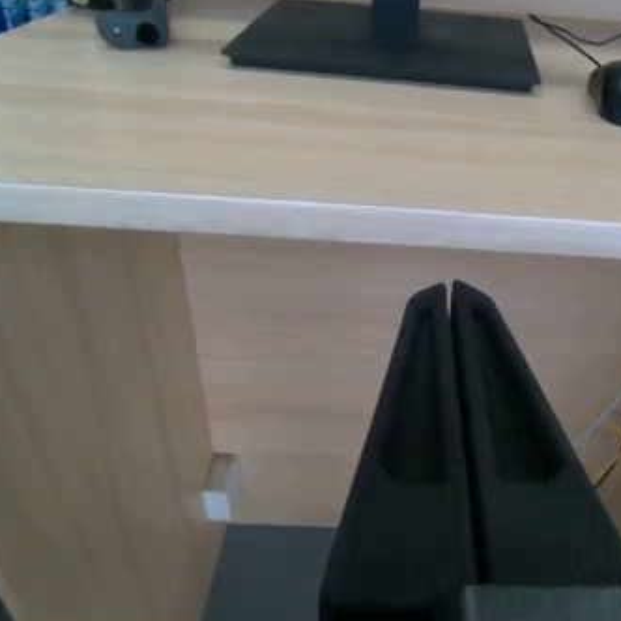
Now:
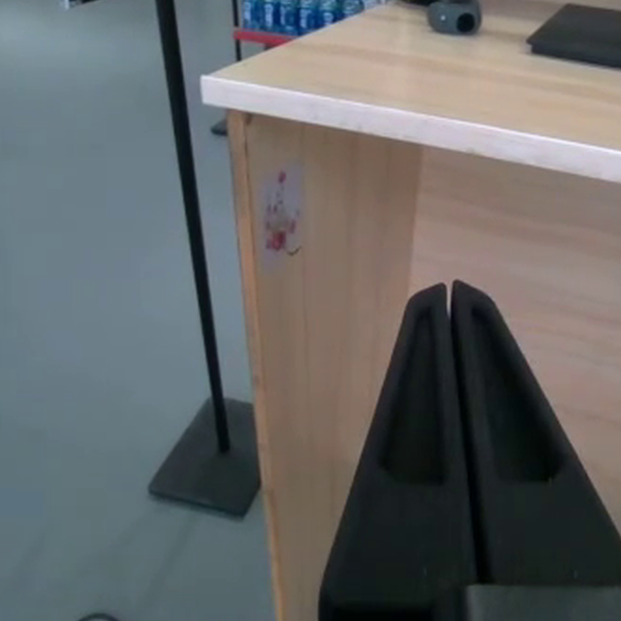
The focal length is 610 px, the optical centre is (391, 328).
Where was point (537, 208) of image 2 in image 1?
hidden
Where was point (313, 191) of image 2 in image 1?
out of view
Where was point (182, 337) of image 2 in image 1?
out of view
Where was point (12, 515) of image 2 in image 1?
out of view
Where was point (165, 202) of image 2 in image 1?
out of view
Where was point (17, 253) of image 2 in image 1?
out of view
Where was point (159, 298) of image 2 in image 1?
out of view
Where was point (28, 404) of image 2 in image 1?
out of view
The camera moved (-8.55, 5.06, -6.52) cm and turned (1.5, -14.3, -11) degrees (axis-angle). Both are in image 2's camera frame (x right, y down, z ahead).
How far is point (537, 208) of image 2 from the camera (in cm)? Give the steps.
In image 1: hidden, so can't triangulate
Depth by eye ≈ 83.7 cm
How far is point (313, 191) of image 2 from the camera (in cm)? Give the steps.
In image 1: out of view, so can't triangulate
Depth by eye ≈ 53.8 cm
